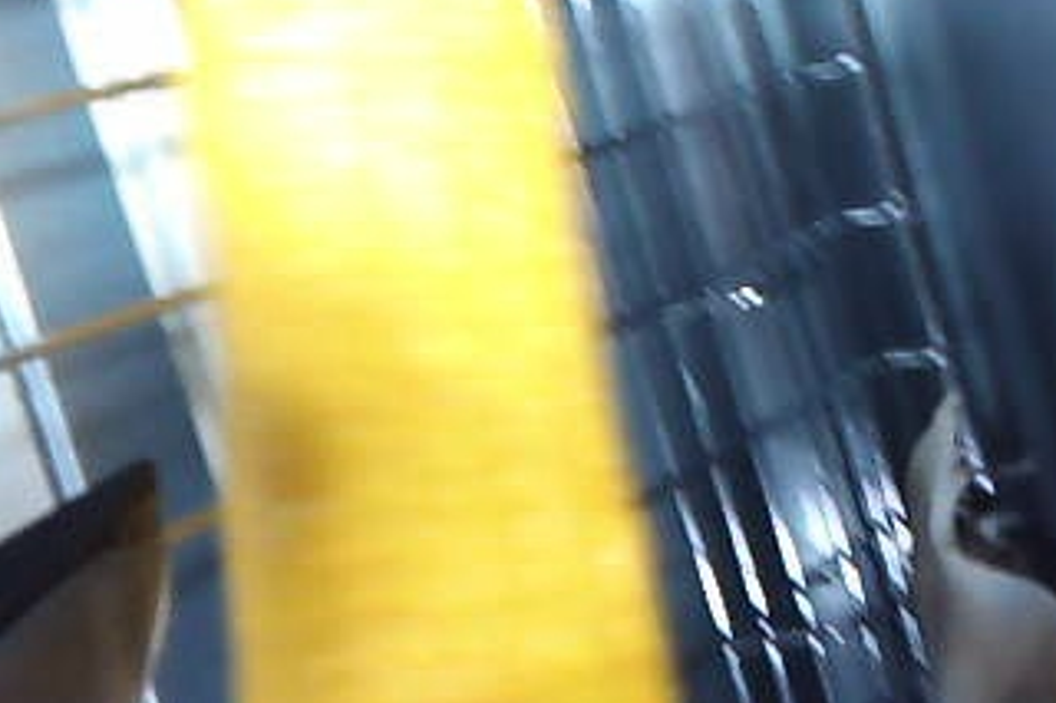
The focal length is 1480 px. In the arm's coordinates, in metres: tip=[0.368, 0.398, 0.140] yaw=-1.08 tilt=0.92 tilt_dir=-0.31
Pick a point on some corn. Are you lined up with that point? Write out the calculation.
Corn: pixel (407, 519)
Going straight down, the gripper lands at: (549, 503)
Offset right in the image: about 0.000 m
Offset up in the image: about -0.001 m
Image right, in the arm's axes = (cos(yaw), sin(yaw)) = (cos(-1.08), sin(-1.08)) = (0.471, -0.882)
Image up, in the arm's axes = (-sin(yaw), cos(yaw)) = (0.882, 0.471)
Move = offset right * image right + offset up * image up = 0.000 * (0.471, -0.882) + (-0.001) * (0.882, 0.471) = (-0.001, 0.000) m
Goal = tip + move = (0.368, 0.398) + (-0.001, 0.000) = (0.367, 0.398) m
Distance to move = sqrt((-0.001)^2 + 0.000^2) = 0.001 m
Lined up (within 0.02 m)? 0.001 < 0.02, so yes
